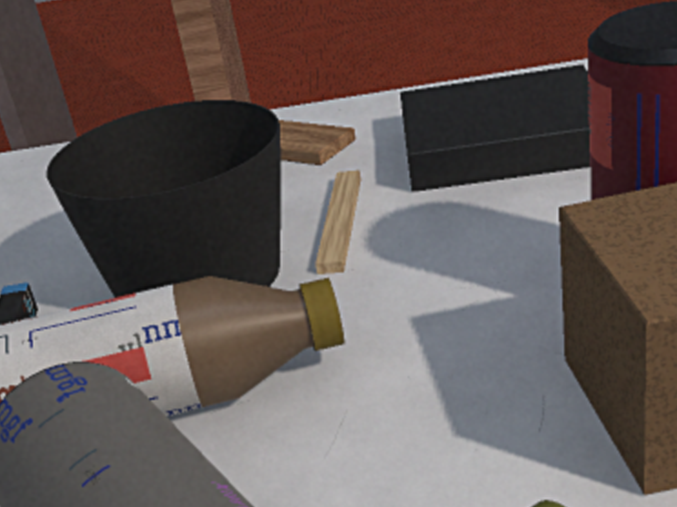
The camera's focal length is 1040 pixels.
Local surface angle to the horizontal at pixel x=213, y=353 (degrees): 70°
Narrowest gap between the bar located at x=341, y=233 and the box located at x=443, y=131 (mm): 29 millimetres
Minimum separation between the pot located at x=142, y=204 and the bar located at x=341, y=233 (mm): 20 millimetres
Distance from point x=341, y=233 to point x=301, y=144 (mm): 128 millimetres
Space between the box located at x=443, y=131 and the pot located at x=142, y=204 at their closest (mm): 86 millimetres
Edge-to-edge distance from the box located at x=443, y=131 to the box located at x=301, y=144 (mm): 32 millimetres
